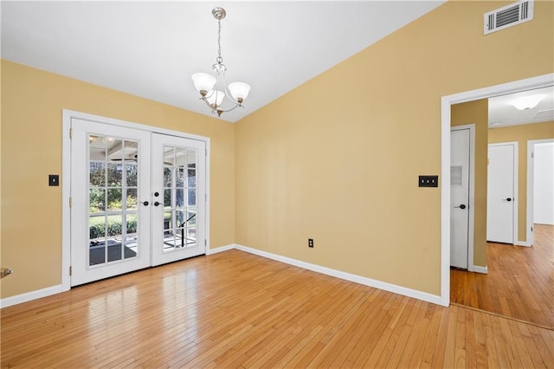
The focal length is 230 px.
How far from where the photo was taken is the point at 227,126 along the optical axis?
4.50 m

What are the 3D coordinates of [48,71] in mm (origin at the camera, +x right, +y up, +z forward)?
(-2576, 1271, 2615)

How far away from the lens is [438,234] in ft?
7.97

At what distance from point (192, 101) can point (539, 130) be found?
6.55 m

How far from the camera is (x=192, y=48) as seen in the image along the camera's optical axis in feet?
8.33

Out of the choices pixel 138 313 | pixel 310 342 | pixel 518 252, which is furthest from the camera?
pixel 518 252

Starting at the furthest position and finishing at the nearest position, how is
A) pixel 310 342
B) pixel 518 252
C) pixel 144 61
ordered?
pixel 518 252, pixel 144 61, pixel 310 342

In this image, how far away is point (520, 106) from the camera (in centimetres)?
339

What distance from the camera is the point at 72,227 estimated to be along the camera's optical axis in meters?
2.80

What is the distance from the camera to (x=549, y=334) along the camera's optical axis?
1898 mm

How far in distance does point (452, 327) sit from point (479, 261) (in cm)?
186

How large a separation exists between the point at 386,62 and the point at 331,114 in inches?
34.1

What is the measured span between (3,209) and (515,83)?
198 inches

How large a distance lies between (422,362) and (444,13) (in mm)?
3178

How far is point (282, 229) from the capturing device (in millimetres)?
3826

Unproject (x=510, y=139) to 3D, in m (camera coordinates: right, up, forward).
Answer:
(4.82, 0.94, 4.80)

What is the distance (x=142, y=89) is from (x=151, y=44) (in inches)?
36.7

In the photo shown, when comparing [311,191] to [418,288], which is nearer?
[418,288]

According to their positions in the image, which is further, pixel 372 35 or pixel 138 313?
pixel 372 35

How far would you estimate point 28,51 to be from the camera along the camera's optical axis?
7.59 ft

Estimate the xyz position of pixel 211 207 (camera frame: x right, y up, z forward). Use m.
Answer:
(-1.19, -0.42, 4.24)

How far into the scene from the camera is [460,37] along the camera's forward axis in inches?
91.0

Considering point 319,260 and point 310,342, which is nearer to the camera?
point 310,342
